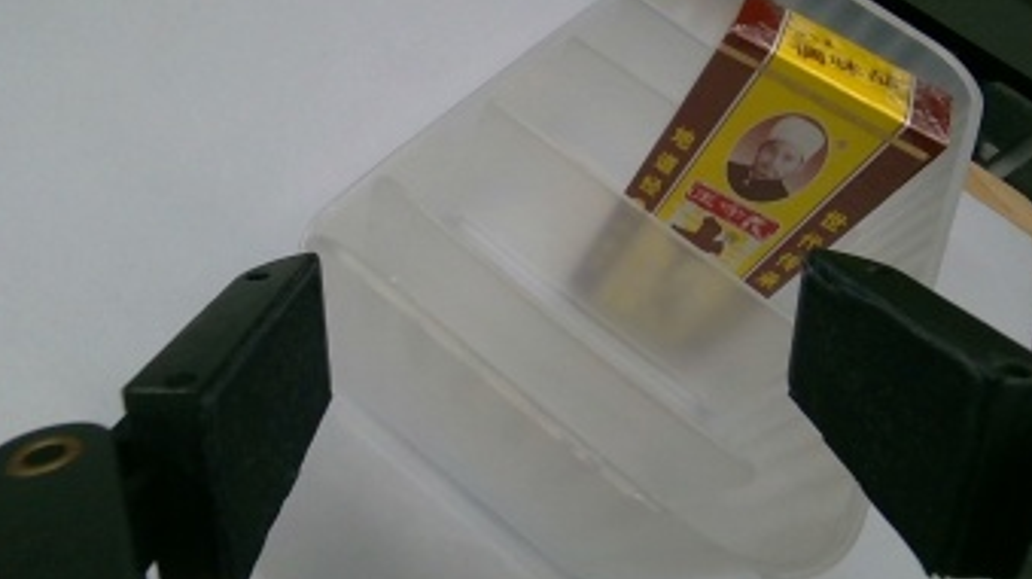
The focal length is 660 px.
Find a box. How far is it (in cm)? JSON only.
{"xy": [808, 129], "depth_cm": 17.0}
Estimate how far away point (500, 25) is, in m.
0.341
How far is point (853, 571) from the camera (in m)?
0.229
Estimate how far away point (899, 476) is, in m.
0.076
